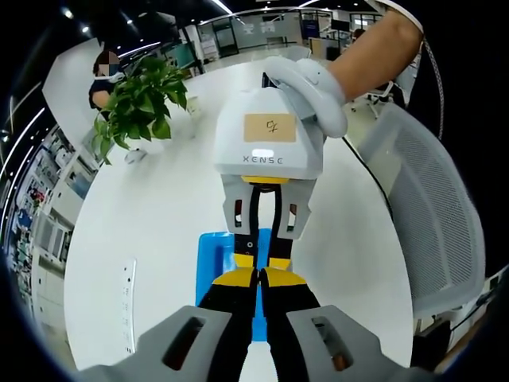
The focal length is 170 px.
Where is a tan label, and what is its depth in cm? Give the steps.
Pixel: (262, 127)
Edges: (244, 128), (296, 128)
Apparent size = 296 − 244 = 52 px
Actual size ≈ 2.6 cm
Depth = focal length × actual size ÷ apparent size = 170 × 2.6 ÷ 52 = 8.5 cm
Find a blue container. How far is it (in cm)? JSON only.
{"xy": [216, 260], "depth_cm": 27.5}
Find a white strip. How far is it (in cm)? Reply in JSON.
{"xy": [130, 268], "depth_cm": 28.7}
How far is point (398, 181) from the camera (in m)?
0.29
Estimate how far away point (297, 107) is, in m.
0.08
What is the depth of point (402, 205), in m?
0.27
